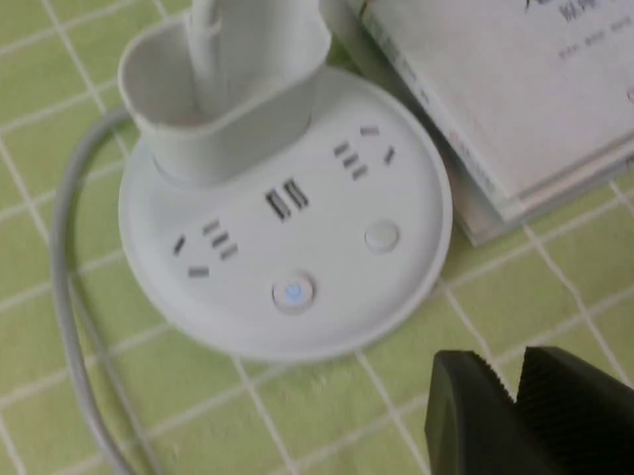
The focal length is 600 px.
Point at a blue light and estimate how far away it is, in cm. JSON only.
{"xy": [294, 293], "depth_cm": 22.6}
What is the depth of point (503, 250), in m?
0.265
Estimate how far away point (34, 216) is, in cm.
26.1
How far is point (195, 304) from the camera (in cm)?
22.6
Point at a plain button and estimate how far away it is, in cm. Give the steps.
Pixel: (381, 235)
Endpoints: (364, 237), (398, 237)
Apparent span = 398 - 364 = 34 px
True span ≈ 1.3 cm
Distance from the camera = focal length × true span / apparent span = 600 × 1.3 / 34 = 22.9 cm
